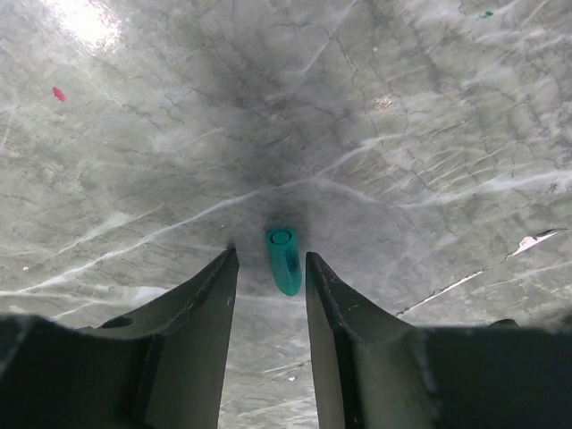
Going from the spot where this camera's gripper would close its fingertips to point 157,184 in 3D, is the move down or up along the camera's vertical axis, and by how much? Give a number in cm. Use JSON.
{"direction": "up", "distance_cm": 2.9}

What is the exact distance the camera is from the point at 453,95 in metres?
0.12

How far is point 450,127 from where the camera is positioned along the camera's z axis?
12.5cm

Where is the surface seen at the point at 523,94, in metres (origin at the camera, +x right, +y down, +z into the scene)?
(0.083, -0.043, 0.121)

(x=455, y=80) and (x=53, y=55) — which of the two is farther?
(x=455, y=80)

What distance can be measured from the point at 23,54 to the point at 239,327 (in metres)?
0.14

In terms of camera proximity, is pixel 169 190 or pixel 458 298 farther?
pixel 458 298

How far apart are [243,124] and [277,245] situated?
1.96 inches

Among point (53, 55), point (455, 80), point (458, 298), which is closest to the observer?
point (53, 55)

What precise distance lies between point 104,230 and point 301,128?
0.08 m

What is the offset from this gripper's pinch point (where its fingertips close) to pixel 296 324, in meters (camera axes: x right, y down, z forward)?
(0.012, 0.041, 0.041)

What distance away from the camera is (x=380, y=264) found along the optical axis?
16.8cm

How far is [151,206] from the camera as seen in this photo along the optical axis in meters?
0.13

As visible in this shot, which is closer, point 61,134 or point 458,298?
point 61,134

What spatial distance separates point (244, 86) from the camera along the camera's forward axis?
0.11m

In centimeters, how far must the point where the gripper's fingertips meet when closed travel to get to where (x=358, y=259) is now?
4.3

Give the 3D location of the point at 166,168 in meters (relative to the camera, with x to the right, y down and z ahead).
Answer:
(-0.041, -0.017, 0.120)

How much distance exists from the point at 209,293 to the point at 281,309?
9.0cm

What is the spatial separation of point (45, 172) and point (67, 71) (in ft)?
0.12

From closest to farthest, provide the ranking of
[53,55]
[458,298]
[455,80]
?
[53,55], [455,80], [458,298]

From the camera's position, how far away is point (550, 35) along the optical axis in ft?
0.36

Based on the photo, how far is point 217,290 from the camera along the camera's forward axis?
10.7 cm

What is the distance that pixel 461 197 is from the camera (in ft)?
0.48

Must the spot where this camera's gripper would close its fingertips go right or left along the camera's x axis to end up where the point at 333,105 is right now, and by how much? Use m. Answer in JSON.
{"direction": "right", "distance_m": 0.022}

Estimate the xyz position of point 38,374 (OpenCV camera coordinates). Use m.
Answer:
(-0.026, 0.016, 0.036)

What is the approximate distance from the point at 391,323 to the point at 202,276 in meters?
0.06

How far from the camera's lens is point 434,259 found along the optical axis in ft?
0.56
